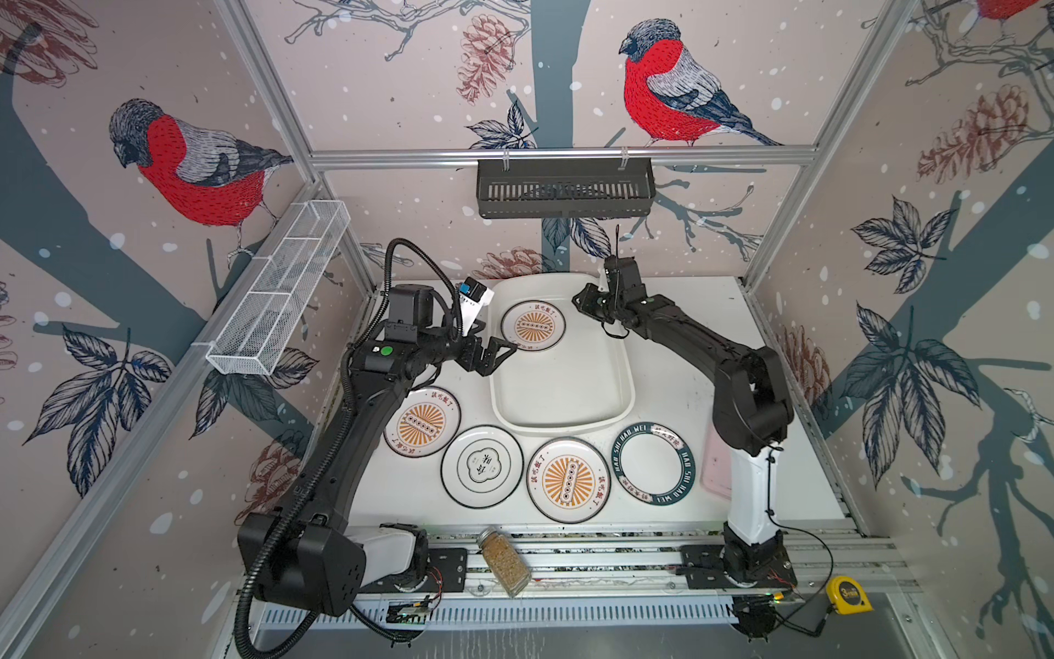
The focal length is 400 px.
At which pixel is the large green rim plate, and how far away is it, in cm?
(654, 462), 87.3 cm
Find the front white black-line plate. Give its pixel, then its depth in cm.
(482, 466), 87.3 cm
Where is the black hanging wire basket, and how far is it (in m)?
(506, 188), 0.956 m
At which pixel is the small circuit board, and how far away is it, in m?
(398, 614), 0.720 m
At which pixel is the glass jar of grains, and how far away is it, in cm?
(512, 570), 70.5 cm
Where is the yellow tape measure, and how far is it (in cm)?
(847, 596), 69.8 cm
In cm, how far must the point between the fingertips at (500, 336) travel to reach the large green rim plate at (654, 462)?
44.5
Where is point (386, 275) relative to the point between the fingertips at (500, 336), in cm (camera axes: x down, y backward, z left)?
-9.7, 17.7, 14.8
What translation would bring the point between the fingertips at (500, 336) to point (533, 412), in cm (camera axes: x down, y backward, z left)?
18.8, -18.5, -6.1
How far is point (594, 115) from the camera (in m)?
0.905
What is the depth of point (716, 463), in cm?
85.1
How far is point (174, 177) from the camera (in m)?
0.631
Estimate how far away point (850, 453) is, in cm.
88.0
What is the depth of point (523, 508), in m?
0.818
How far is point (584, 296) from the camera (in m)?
0.867
